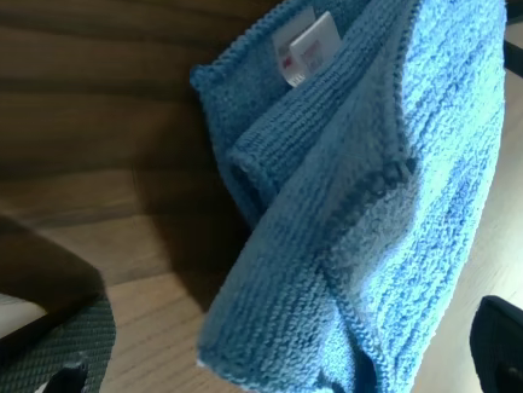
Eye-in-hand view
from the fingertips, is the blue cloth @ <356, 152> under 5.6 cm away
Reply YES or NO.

YES

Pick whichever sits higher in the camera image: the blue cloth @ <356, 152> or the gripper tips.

the blue cloth @ <356, 152>

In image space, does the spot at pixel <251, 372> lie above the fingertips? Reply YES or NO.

NO

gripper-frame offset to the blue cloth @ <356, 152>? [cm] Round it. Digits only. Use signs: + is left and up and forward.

-2, 4, 2

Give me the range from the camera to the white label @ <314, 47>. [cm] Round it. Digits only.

12

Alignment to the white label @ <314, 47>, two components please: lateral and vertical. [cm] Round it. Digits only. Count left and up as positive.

-1, 6

